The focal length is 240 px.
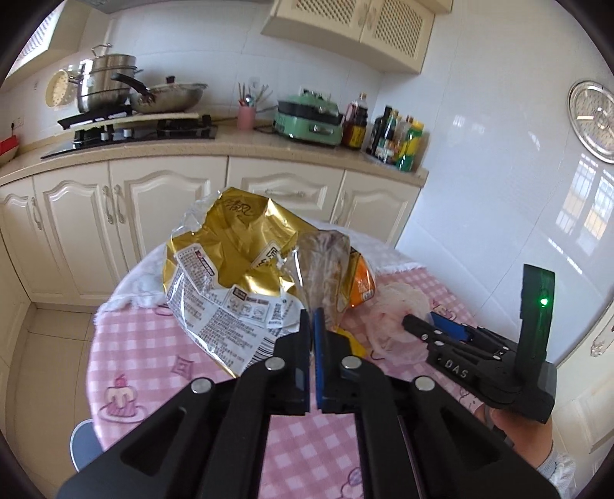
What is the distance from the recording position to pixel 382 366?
24.6 cm

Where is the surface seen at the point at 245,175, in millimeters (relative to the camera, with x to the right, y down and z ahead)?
(-204, -260, 700)

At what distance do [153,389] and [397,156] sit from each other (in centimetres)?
108.8

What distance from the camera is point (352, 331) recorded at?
28.4cm

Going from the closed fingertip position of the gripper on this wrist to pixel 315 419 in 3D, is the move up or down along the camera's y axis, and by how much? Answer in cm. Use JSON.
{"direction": "down", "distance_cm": 11.8}

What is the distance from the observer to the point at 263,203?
16.9 centimetres

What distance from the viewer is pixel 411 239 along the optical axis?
1.040m

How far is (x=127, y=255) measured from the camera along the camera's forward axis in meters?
0.703

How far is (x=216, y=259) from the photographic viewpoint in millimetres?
152

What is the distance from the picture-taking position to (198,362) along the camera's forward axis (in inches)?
7.95

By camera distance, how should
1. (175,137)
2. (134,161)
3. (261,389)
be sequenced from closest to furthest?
(261,389) → (134,161) → (175,137)

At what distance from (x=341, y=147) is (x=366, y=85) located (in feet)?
1.828

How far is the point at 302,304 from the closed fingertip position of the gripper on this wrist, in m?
0.009

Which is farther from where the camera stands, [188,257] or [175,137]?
[175,137]

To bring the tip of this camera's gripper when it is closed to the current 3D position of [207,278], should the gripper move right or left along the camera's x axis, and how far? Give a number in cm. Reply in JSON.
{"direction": "left", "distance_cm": 6.8}

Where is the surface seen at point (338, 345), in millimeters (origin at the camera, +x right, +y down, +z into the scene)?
(12, 37, 94)

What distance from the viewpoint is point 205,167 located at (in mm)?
639

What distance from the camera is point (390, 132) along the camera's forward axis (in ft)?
3.020

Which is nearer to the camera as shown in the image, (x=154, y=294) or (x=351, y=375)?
(x=351, y=375)

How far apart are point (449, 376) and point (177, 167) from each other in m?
0.778

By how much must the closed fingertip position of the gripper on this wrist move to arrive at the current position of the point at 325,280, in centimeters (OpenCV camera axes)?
(0.9, -2.1, 0.5)

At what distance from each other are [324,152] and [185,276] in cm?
74.3

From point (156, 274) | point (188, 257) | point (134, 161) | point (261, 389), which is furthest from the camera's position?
point (134, 161)

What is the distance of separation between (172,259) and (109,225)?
30.35 inches

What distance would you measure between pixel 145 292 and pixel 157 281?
0.026 meters

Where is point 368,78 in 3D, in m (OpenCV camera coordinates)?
(0.351, -1.056, 1.068)

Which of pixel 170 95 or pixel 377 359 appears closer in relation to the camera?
pixel 377 359
